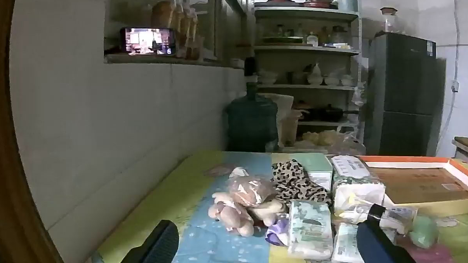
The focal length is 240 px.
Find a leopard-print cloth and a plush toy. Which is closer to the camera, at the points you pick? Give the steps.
Leopard-print cloth: at (291, 181), depth ≈ 36.0 cm
Plush toy: at (227, 210), depth ≈ 29.4 cm
Depths: 29.4 < 36.0
Closer to the camera: plush toy
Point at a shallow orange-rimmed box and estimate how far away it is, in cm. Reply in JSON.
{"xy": [455, 207], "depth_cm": 32.0}
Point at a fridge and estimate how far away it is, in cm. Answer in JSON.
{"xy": [401, 109], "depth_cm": 190.5}
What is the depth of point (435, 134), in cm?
202.1
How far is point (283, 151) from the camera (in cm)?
123.3
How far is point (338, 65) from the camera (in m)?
2.191
